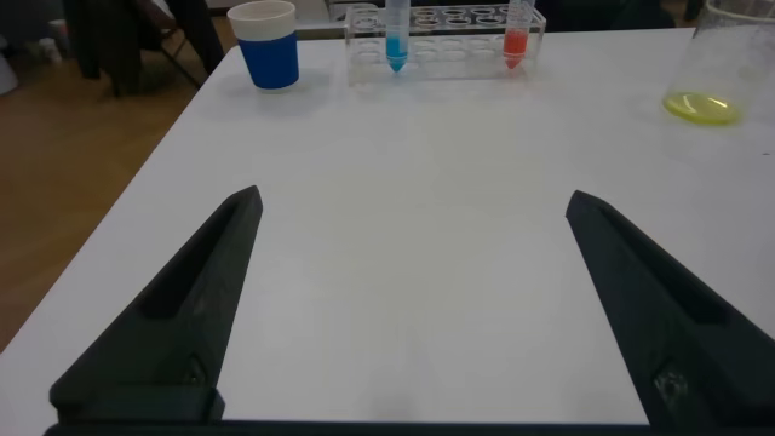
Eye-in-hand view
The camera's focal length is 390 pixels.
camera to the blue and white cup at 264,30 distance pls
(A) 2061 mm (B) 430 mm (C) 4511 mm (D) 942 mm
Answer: (B) 430 mm
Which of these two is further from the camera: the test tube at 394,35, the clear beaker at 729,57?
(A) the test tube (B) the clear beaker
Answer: (A) the test tube
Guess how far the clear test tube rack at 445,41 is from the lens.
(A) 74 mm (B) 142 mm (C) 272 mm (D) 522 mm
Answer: (D) 522 mm
